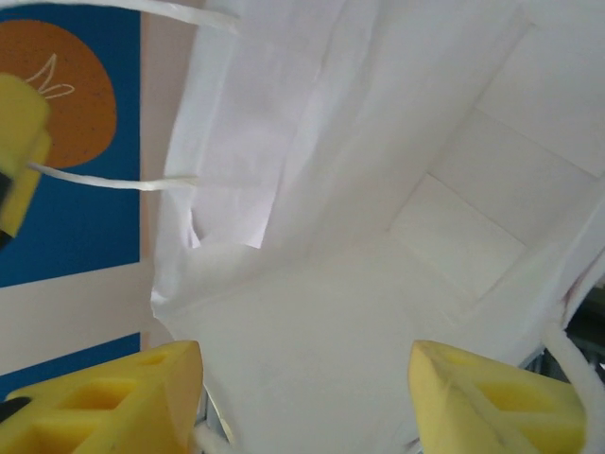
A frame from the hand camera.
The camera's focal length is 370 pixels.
The spot at (x=78, y=30) sits 422 mm from the camera.
The depth of the spot at (x=103, y=229) minus the depth of the spot at (x=71, y=45) comes out to 85 mm.
In this photo, of the spot at (x=434, y=200) and the spot at (x=549, y=111), the one closer to the camera is the spot at (x=549, y=111).
